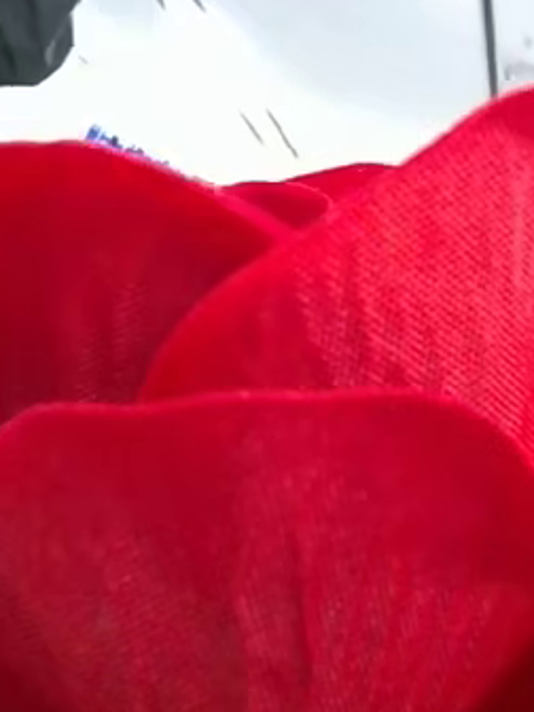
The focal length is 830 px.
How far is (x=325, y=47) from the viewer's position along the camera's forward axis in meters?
4.014

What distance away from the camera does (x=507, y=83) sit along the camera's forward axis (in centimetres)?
343.4

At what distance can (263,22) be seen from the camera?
13.259 feet

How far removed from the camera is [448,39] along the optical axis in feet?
11.048
